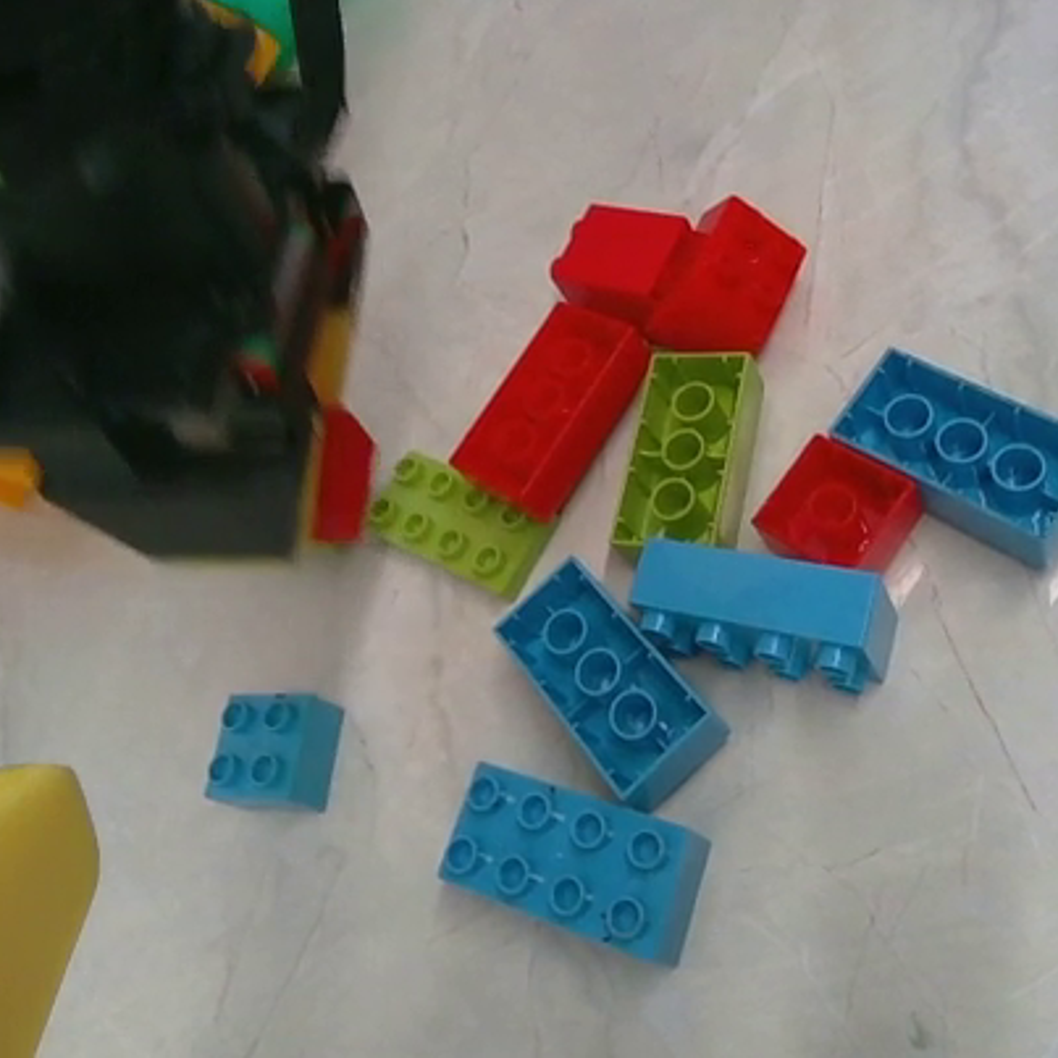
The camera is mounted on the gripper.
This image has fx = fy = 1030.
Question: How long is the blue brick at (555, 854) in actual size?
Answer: 6.6 cm.

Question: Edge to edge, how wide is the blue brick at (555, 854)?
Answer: 3.1 cm.

